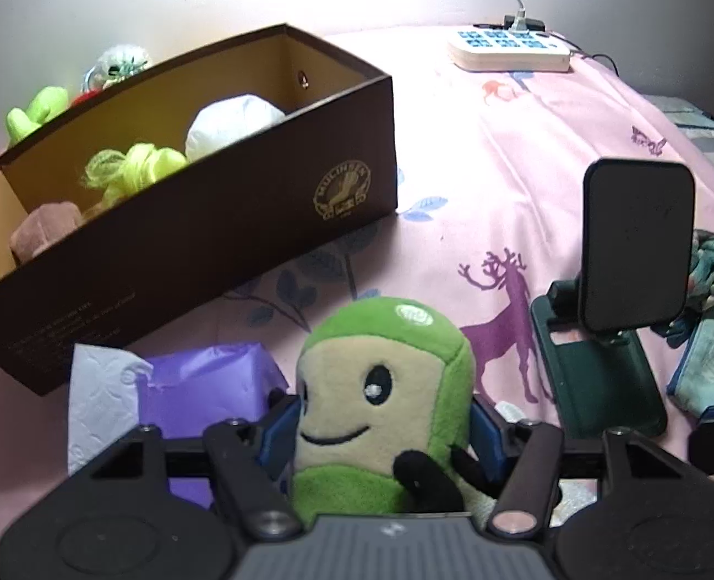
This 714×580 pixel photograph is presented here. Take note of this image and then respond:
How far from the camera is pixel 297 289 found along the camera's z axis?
0.899 feet

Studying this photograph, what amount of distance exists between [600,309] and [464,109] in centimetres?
30.7

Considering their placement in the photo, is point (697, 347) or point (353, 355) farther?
point (697, 347)

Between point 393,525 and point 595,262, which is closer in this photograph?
point 393,525

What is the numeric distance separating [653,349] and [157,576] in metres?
0.282

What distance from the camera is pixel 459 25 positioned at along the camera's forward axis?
23.42 inches

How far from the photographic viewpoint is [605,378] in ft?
0.676

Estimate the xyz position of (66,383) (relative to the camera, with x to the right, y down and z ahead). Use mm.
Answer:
(-217, 66, 241)

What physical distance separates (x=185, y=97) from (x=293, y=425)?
353mm

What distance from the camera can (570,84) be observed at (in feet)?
1.453

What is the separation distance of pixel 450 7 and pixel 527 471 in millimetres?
728

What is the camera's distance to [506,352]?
0.745 feet

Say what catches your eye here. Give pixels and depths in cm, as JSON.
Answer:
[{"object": "power strip", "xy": [510, 47], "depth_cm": 44.8}, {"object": "brown box", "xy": [218, 224], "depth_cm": 22.6}, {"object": "purple tissue pack", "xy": [202, 383], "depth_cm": 16.4}]

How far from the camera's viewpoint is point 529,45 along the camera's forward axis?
45.4 centimetres

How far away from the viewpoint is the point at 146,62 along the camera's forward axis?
50.7cm

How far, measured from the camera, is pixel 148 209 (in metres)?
0.189

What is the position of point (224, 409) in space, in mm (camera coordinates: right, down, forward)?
(-56, 48, 158)

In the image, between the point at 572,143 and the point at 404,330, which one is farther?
the point at 572,143
